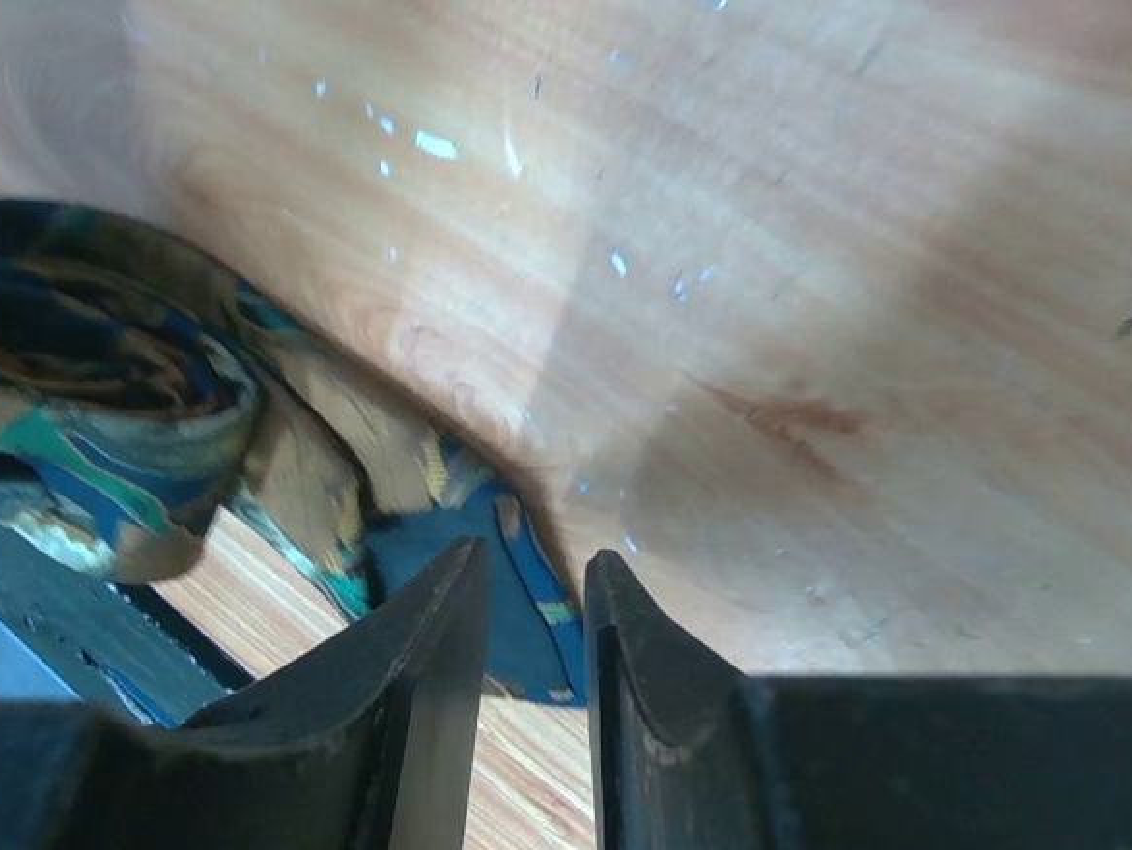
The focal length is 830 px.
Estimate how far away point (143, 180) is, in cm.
18.7
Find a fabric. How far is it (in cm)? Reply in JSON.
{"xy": [18, 327], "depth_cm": 16.6}
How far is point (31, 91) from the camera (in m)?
0.19
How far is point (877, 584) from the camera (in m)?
0.13
